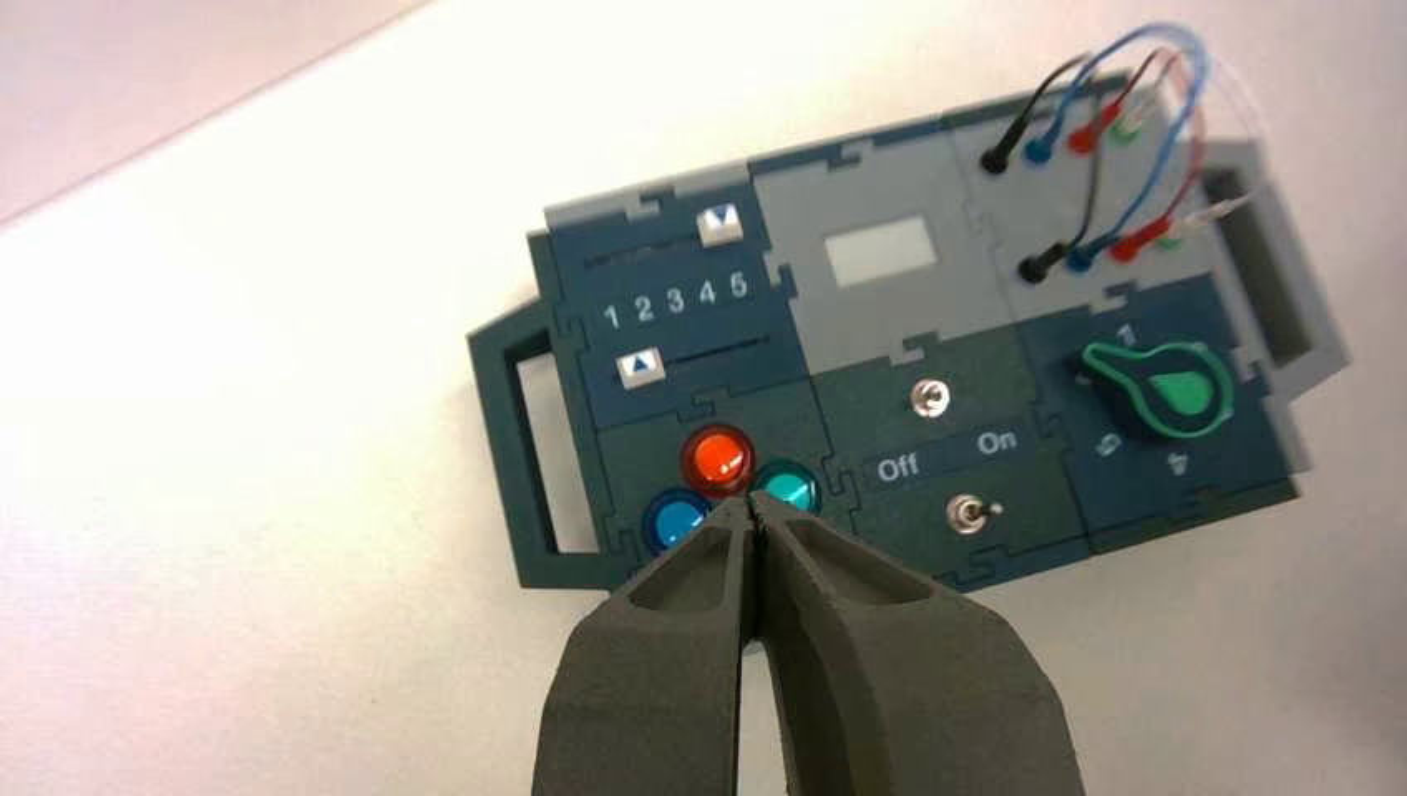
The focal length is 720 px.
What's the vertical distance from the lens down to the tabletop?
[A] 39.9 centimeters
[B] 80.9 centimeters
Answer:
A
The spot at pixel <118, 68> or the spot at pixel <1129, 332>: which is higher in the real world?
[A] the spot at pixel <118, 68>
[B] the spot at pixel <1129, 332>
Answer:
B
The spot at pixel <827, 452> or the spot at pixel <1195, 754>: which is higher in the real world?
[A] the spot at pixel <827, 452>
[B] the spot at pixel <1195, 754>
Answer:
A
